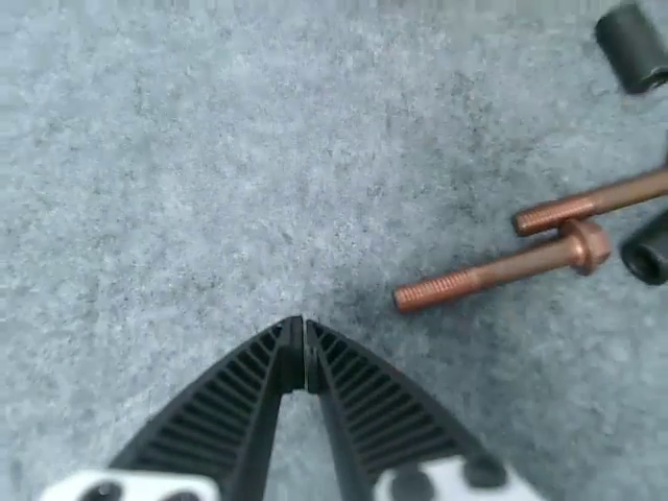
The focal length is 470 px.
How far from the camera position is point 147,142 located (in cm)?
19.5

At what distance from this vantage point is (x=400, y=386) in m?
0.10

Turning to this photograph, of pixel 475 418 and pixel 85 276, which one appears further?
pixel 85 276

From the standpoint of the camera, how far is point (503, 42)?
204 millimetres

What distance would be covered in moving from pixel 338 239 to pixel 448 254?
42 millimetres

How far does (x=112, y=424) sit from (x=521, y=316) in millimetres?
148

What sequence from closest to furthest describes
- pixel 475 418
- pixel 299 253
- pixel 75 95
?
pixel 475 418 < pixel 299 253 < pixel 75 95

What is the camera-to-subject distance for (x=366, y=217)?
183mm

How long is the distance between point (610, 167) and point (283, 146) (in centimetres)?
12.9

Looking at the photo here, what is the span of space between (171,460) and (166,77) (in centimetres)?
17.3

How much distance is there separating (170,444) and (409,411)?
0.04m

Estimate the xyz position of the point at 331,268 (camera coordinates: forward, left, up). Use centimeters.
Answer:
(17.7, 0.0, -0.7)

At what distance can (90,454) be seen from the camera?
161 mm

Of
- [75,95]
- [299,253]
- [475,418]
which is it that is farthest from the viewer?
[75,95]

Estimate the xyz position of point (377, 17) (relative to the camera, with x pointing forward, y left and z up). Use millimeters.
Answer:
(211, -20, 104)

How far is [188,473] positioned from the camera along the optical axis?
78 millimetres

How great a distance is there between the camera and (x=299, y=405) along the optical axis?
0.532 ft

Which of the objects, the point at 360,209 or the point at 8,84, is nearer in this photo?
the point at 360,209

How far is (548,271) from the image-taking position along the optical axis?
173mm

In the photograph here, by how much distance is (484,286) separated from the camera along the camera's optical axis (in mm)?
165

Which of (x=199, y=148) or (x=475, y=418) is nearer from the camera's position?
(x=475, y=418)

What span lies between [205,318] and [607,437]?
14.4cm

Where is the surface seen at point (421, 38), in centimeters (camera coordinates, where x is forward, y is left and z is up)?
(20.7, -3.9, 9.3)
